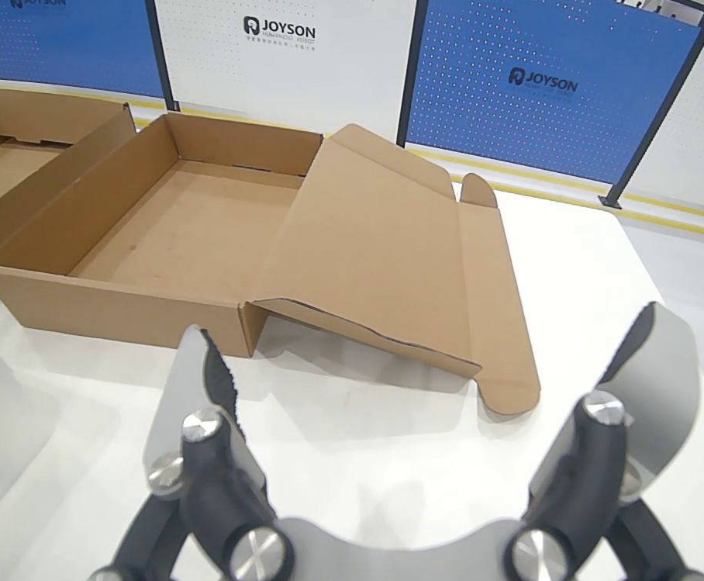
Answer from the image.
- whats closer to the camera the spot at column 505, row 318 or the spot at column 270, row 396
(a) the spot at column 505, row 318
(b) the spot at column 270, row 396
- b
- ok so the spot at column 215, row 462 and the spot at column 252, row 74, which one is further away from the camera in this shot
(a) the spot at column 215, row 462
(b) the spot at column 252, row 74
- b
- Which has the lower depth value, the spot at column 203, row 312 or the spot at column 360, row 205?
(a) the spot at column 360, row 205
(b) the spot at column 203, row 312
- b
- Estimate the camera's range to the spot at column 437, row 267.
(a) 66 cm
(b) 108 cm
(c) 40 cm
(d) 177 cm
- c
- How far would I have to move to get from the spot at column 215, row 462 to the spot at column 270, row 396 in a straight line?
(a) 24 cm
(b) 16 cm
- a
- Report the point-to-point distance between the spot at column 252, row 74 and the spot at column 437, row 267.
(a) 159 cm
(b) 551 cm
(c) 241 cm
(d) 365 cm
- c
